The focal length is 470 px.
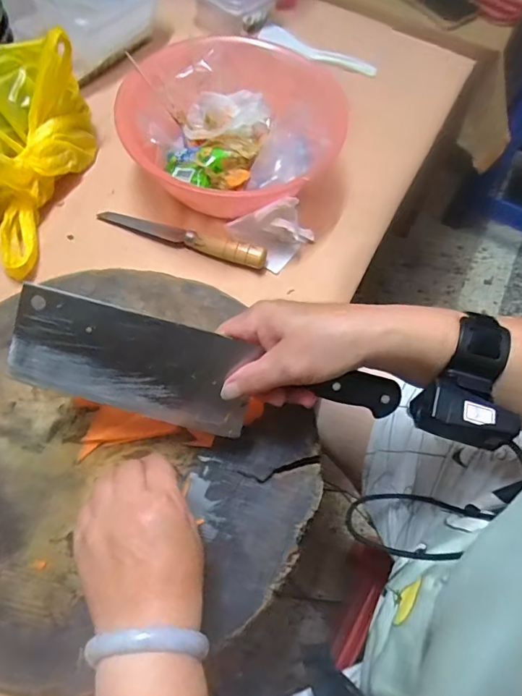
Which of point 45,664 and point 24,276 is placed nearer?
point 45,664

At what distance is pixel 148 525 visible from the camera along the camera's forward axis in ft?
0.992

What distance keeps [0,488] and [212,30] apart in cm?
69.6

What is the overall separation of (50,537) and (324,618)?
0.834 meters

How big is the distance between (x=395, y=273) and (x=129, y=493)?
130.4 cm

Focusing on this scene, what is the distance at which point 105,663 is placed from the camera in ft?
0.865

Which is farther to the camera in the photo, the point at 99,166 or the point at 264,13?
the point at 264,13

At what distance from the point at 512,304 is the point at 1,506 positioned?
1.472m

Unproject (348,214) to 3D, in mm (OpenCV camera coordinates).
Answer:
(109, -167, 584)

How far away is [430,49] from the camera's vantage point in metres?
0.745

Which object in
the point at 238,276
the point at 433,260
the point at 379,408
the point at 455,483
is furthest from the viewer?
the point at 433,260

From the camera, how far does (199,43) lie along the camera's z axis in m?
0.568

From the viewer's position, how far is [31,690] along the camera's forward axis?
333 millimetres

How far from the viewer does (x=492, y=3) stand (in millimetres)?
780

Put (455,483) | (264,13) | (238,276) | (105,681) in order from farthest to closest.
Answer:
(264,13) → (238,276) → (455,483) → (105,681)

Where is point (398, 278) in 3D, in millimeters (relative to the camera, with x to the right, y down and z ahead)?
(431, -219, 1469)

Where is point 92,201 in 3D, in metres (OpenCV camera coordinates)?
(-0.206, -0.178, 0.569)

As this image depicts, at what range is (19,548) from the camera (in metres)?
0.368

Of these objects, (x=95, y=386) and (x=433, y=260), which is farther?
(x=433, y=260)

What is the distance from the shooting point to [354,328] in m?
0.323

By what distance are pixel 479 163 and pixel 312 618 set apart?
97.5 centimetres

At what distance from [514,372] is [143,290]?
1.108 ft

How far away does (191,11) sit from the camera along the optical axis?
693mm
